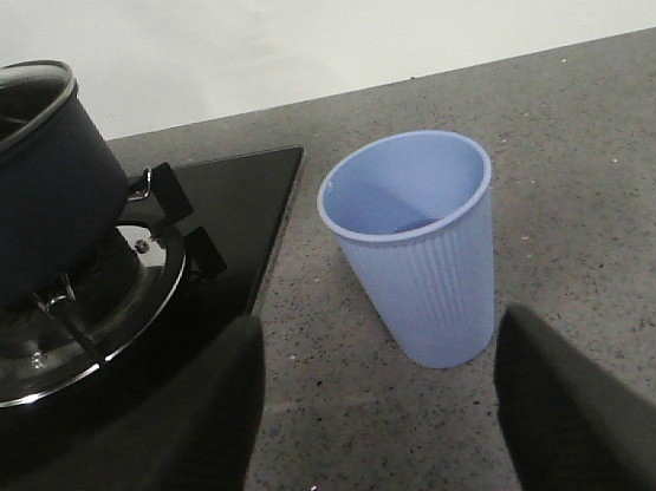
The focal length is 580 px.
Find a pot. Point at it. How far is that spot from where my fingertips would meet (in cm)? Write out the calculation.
Where the fingertips would meet: at (386, 352), depth ≈ 11.7 cm
Pot: at (64, 184), depth ≈ 33.6 cm
Ahead = object depth − fingertip depth = 33.6 − 11.7 = 21.9 cm
Right of the fingertips ≈ -18.4 cm
Down from the fingertips ≈ -3.8 cm
Total distance = √(ahead² + right² + down²) = √(21.9² + (-18.4)² + (-3.8)²) = 28.9 cm
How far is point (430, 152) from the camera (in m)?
0.298
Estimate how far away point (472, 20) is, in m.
0.551
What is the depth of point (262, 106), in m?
0.622
